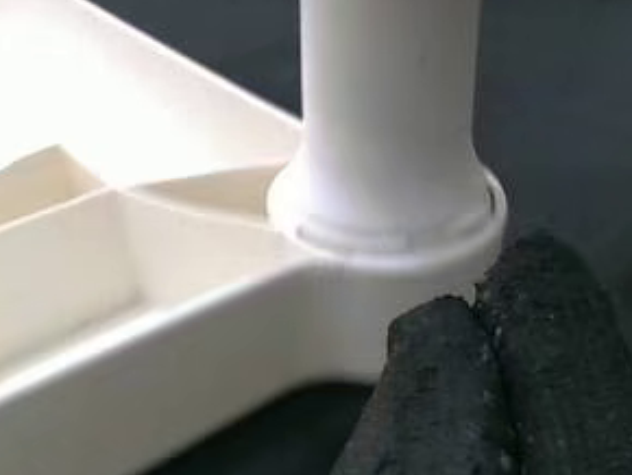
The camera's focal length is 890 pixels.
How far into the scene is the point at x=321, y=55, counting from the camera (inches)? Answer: 7.7in
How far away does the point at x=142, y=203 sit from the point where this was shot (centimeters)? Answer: 22.9cm
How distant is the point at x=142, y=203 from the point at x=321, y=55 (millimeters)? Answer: 63mm
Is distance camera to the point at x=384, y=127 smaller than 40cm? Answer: Yes
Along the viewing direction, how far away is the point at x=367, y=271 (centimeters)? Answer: 21.1cm
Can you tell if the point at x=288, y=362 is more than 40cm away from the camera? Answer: No
